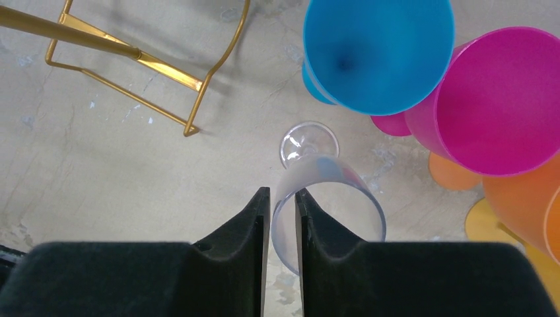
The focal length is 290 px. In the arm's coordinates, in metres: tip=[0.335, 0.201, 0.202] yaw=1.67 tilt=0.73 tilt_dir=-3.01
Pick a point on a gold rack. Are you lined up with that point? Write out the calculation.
Gold rack: at (72, 31)
Spot straight below the gripper: (289, 148)
Gap right in the image ≈ -0.140 m
Gap up in the image ≈ 0.095 m
Image right, in the arm's axes = (cos(yaw), sin(yaw)) = (cos(1.67), sin(1.67)) = (-0.099, 0.995)
Image up, in the arm's axes = (-sin(yaw), cos(yaw)) = (-0.995, -0.099)
Move = gap right * image right + gap up * image up = -0.140 * (-0.099, 0.995) + 0.095 * (-0.995, -0.099) = (-0.081, -0.149) m
Goal = tip + move = (0.335, 0.201) + (-0.081, -0.149) = (0.254, 0.052) m
Length of the move = sqrt((-0.081)^2 + (-0.149)^2) = 0.170 m
Lined up (within 0.02 m)? 0.170 >= 0.02, so no
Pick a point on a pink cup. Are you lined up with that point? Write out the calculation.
Pink cup: at (485, 121)
Spot straight below the gripper: (289, 148)
Gap right in the image ≈ 0.151 m
Gap up in the image ≈ 0.034 m
Image right, in the arm's axes = (cos(yaw), sin(yaw)) = (cos(1.67), sin(1.67)) = (-0.099, 0.995)
Image up, in the arm's axes = (-sin(yaw), cos(yaw)) = (-0.995, -0.099)
Move = gap right * image right + gap up * image up = 0.151 * (-0.099, 0.995) + 0.034 * (-0.995, -0.099) = (-0.049, 0.147) m
Goal = tip + move = (0.335, 0.201) + (-0.049, 0.147) = (0.286, 0.348) m
Length of the move = sqrt((-0.049)^2 + 0.147^2) = 0.155 m
Lined up (within 0.02 m)? 0.155 >= 0.02, so no
